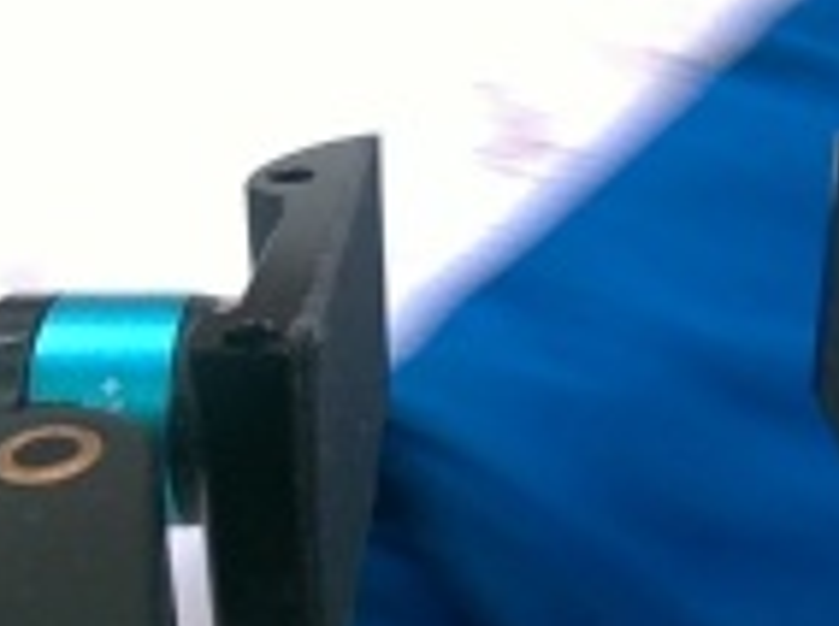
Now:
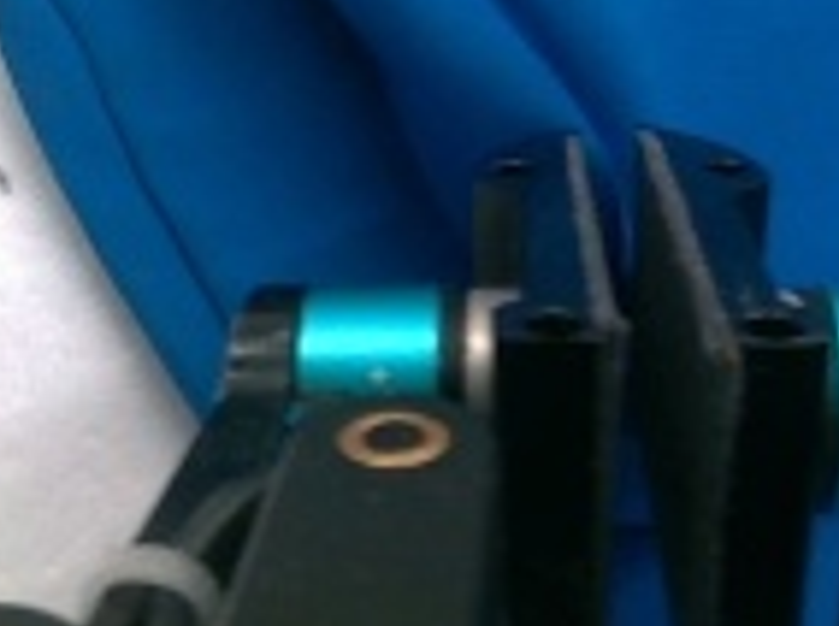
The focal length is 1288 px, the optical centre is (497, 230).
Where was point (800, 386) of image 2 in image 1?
on the gripper
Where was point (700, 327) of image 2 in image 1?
on the gripper
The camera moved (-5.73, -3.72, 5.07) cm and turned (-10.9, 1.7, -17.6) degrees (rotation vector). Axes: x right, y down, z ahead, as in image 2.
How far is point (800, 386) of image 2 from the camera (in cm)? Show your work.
In image 1: it moves with the camera, so can't triangulate
Depth by eye ~ 7.9 cm
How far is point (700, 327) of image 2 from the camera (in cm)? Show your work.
In image 1: it moves with the camera, so can't triangulate
Depth by eye ~ 8.4 cm
